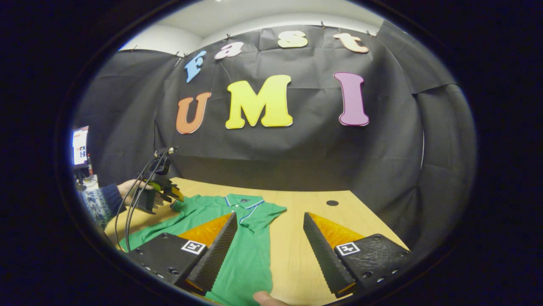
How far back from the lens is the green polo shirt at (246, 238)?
about 31.5cm
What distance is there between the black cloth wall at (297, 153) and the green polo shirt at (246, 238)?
about 43.4cm
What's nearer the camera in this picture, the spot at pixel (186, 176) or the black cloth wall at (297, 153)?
the black cloth wall at (297, 153)
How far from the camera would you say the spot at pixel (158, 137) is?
about 79.0cm
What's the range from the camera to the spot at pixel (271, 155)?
about 61.9cm
